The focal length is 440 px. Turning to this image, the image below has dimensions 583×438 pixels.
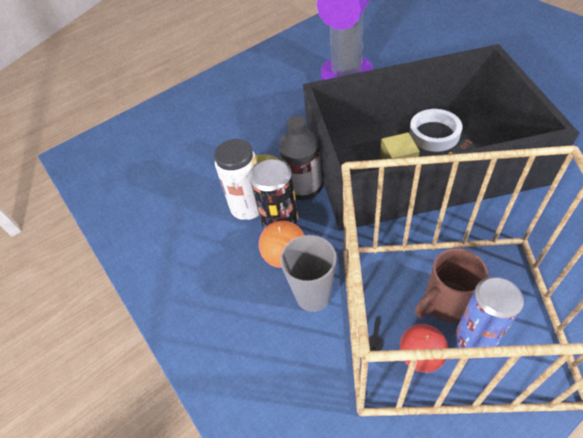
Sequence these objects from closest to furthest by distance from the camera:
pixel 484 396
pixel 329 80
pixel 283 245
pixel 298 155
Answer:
pixel 484 396 < pixel 283 245 < pixel 298 155 < pixel 329 80

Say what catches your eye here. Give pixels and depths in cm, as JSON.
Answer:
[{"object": "key", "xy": [374, 338], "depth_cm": 63.1}, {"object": "mug", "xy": [457, 277], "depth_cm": 65.9}, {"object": "jar", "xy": [237, 177], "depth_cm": 69.8}]

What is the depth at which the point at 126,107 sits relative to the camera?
7.527 ft

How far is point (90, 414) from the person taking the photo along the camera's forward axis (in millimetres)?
1355

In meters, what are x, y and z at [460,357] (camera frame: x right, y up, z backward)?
(0.155, -0.127, -0.404)

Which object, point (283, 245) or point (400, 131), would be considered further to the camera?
point (400, 131)

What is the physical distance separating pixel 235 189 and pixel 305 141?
138 millimetres

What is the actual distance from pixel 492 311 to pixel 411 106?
51.6 centimetres

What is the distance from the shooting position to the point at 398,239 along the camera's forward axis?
73.3 cm

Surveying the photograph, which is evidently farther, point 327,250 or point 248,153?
point 248,153

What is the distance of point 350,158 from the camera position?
0.85 metres

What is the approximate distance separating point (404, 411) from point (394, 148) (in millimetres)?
435

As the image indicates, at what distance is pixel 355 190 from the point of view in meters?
0.68

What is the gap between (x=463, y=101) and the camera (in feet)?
2.99

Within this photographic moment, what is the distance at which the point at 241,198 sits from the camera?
2.427ft

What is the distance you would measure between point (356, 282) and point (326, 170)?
325mm

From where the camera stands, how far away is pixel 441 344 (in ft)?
1.86

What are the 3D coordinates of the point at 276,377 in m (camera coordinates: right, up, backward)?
(-0.021, -0.220, -0.615)
